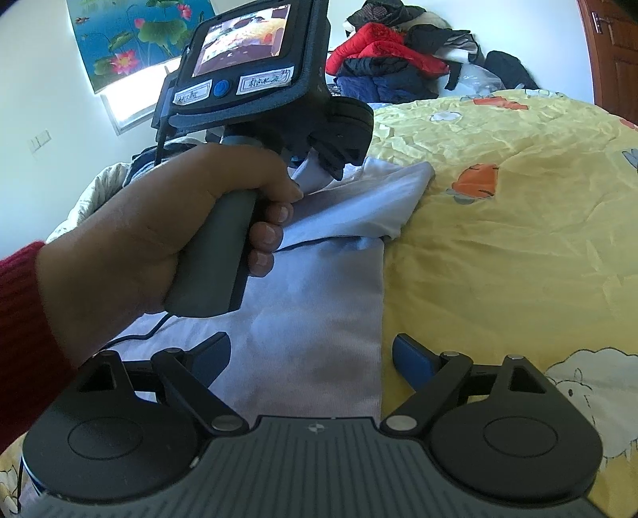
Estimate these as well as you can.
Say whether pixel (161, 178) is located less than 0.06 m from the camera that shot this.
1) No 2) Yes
1
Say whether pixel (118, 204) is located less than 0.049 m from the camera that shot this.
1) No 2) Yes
1
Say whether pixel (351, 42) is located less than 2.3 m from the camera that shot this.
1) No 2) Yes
2
